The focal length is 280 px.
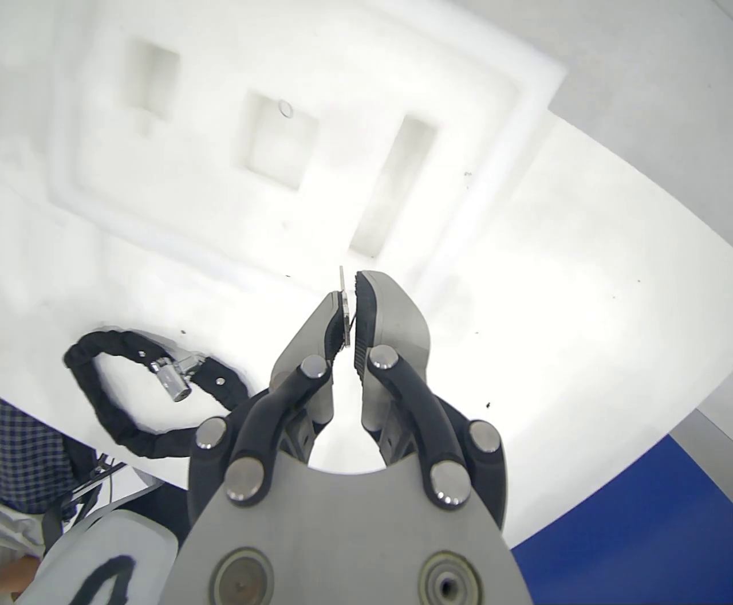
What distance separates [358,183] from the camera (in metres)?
0.182

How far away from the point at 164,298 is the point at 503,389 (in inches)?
14.00

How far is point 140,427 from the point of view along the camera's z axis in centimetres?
35.0

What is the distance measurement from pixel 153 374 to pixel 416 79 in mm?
385

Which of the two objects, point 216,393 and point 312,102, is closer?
point 312,102

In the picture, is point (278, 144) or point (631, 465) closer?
point (278, 144)

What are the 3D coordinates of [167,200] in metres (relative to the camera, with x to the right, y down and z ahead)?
(-0.137, -0.066, 0.193)

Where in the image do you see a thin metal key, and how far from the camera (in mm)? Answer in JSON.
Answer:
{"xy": [345, 310], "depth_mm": 119}

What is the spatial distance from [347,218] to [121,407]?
38.9 centimetres

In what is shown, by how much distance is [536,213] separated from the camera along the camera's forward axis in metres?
0.208

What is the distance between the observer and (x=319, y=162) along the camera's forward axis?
0.179 metres

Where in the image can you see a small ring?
[286, 107]

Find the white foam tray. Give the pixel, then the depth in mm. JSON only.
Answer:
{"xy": [504, 86], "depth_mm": 148}

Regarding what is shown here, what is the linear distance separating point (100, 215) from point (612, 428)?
532mm

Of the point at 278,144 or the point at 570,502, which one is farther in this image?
the point at 570,502

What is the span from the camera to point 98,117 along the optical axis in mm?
174

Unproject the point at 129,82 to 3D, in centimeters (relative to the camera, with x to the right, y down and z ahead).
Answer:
(-15.1, -14.0, 16.7)

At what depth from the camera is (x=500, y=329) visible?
0.249 m

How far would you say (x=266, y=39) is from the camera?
0.153 m

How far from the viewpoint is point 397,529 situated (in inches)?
2.01
